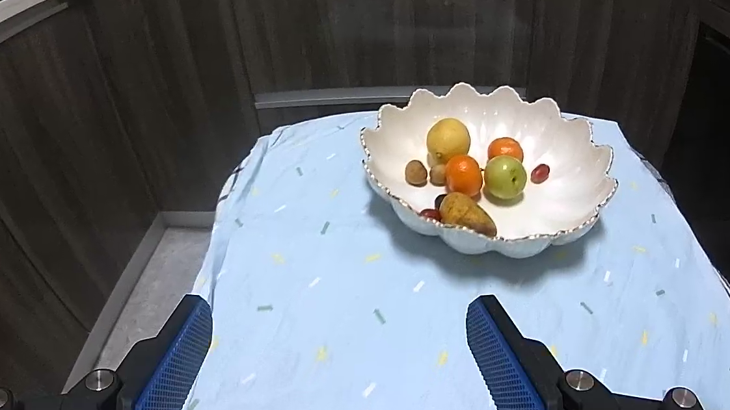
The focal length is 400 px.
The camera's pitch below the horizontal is 41 degrees.
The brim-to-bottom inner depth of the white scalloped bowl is 6.0 cm.
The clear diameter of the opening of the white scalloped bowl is 26.8 cm.
